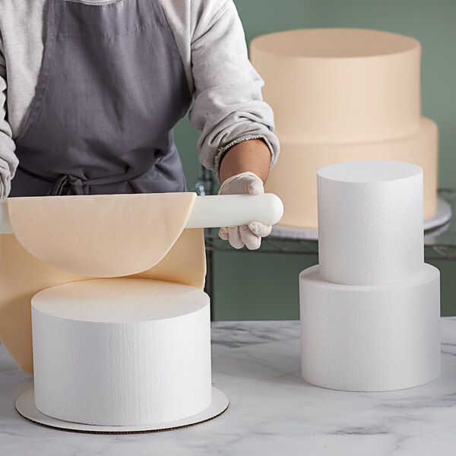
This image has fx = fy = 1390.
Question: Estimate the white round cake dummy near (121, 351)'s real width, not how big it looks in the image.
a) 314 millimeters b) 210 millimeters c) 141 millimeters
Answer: b)

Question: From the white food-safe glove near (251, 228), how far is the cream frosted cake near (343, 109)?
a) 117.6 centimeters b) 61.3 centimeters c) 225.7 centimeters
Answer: a)

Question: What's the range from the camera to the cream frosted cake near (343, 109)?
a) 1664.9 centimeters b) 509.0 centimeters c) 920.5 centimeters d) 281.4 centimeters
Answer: d)

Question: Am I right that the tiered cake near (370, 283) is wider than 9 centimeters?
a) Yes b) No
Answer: a)

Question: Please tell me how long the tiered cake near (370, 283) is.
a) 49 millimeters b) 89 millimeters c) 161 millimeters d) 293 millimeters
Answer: d)

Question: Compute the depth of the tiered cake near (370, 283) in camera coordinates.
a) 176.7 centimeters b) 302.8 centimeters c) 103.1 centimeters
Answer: a)

